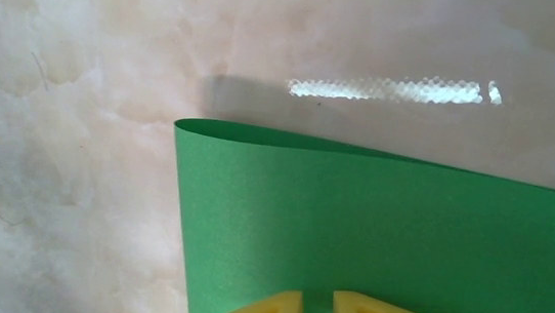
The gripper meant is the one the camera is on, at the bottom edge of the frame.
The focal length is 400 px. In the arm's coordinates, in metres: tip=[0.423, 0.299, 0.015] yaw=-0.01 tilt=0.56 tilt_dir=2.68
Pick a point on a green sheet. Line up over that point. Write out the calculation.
Green sheet: pixel (519, 265)
Where the gripper would land: (319, 309)
Offset right in the image ≈ 0.040 m
Offset up in the image ≈ 0.019 m
Image right, in the arm's axes = (cos(yaw), sin(yaw)) = (cos(-0.01), sin(-0.01)) = (1.000, -0.010)
Image up, in the arm's axes = (-sin(yaw), cos(yaw)) = (0.010, 1.000)
Move = offset right · image right + offset up · image up = 0.040 · (1.000, -0.010) + 0.019 · (0.010, 1.000) = (0.040, 0.019) m
New position = tip + move = (0.423, 0.299) + (0.040, 0.019) = (0.463, 0.318) m
Distance to move = √(0.040² + 0.019²) = 0.044 m
Lined up to begin with (within 0.02 m)? 0.044 ≥ 0.02, so no
